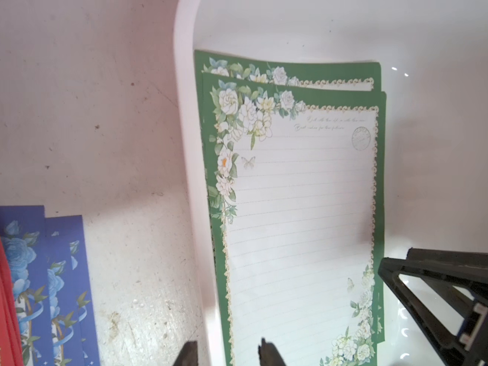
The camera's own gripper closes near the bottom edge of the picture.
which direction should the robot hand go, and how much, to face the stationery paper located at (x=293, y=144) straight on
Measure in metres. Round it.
right 0.05 and up 0.05

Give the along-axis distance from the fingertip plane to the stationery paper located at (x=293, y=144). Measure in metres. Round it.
0.14

